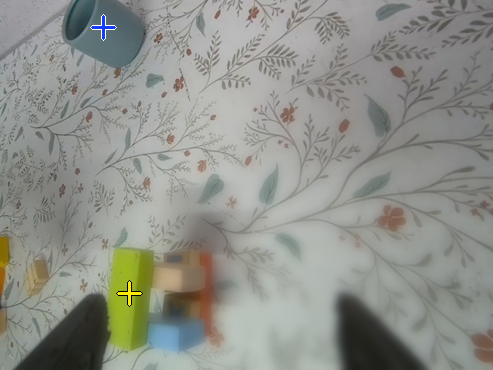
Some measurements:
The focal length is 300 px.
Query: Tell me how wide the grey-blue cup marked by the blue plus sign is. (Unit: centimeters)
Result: 7.3
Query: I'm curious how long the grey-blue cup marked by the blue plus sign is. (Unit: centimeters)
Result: 10.4
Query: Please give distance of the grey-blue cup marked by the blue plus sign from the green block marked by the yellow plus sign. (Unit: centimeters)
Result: 27.8
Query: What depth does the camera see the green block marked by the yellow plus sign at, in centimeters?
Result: 21.3
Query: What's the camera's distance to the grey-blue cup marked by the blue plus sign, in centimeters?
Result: 35.7
